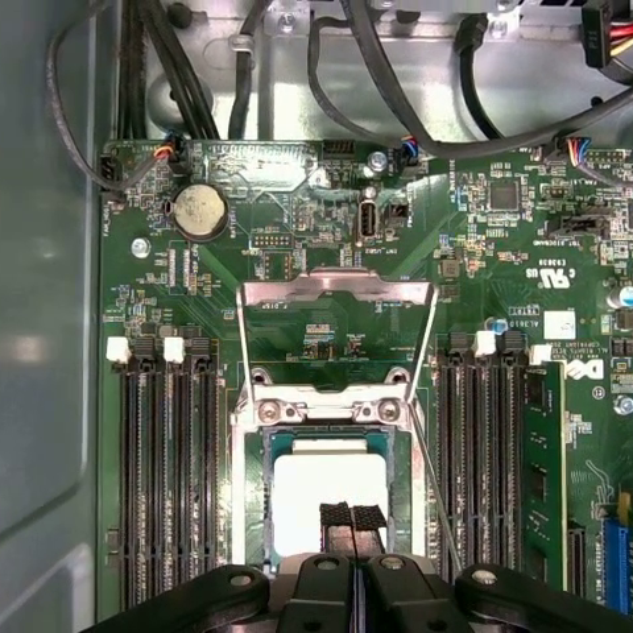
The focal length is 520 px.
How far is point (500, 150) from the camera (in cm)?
20.6
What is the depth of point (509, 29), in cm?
22.8
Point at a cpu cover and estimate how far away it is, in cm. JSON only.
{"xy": [336, 282], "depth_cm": 15.3}
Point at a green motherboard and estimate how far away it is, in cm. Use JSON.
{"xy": [290, 198], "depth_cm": 21.0}
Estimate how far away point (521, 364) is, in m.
0.202
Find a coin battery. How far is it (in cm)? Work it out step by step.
Pixel: (201, 209)
Opposite edges: (180, 190), (221, 231)
Span in the image = √((221 - 180)² + (231 - 190)²) = 58 px
Actual span ≈ 2.3 cm
Depth = focal length · actual span / span in the image = 520 · 2.3 / 58 = 20.6 cm
